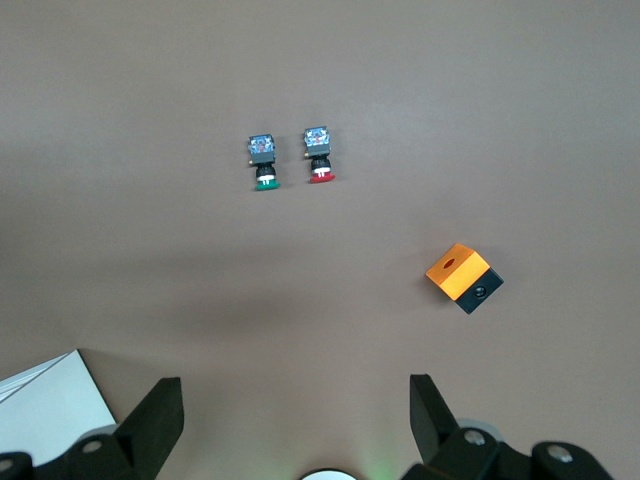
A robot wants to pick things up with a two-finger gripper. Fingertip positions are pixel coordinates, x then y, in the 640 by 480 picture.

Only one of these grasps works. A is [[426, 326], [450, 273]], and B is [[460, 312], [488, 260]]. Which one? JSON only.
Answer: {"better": "B", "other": "finger_hits_object"}

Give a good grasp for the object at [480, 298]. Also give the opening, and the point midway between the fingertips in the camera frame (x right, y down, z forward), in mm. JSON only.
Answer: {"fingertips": [[446, 301], [486, 257]], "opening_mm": 89, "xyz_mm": [216, 58, 582]}

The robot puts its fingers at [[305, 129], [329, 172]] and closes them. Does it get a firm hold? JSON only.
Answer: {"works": false, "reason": "finger_hits_object"}

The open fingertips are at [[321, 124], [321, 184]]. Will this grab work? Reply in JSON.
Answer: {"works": true}

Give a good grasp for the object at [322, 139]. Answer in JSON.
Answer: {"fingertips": [[299, 158], [337, 152]]}

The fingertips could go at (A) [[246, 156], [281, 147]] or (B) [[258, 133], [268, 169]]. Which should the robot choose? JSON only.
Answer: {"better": "A", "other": "finger_hits_object"}

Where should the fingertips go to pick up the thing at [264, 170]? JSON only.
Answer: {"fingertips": [[247, 164], [282, 160]]}

